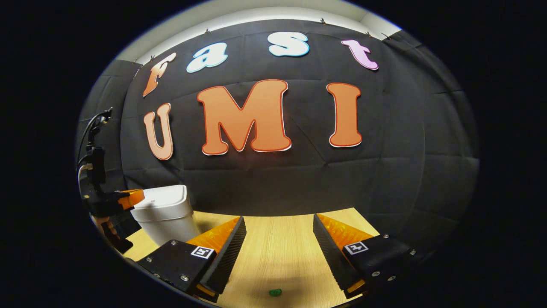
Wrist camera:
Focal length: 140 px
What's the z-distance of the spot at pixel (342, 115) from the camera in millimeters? 469 mm.
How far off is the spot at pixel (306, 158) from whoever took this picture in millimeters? 524 mm.
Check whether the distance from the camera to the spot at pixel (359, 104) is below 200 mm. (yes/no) No.
